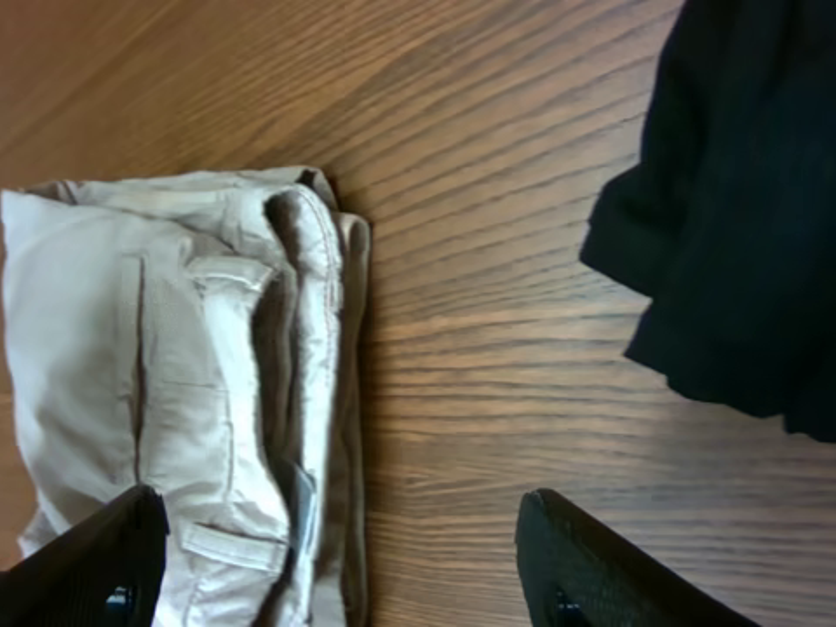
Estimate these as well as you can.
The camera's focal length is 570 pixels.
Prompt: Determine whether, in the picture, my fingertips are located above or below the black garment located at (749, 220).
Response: below

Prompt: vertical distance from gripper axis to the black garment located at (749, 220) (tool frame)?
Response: up by 1.1 inches

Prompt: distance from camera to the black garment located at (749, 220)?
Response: 6.4 inches

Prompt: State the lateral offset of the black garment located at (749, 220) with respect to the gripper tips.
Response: right by 4.6 inches

